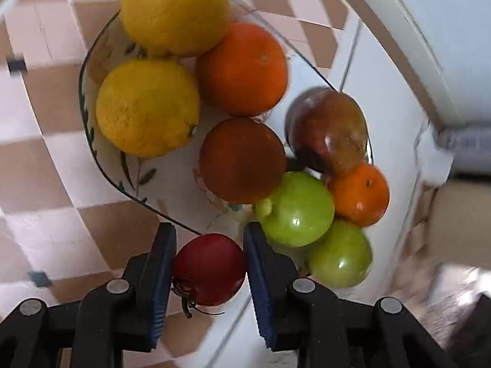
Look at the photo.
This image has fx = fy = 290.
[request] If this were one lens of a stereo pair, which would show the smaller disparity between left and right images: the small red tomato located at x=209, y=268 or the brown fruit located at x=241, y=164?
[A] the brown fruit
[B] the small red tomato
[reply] [A]
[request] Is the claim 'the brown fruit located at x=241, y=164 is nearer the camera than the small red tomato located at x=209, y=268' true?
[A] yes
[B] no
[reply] [B]
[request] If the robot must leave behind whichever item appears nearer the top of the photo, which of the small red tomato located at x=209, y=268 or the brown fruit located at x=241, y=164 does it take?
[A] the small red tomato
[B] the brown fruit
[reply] [A]
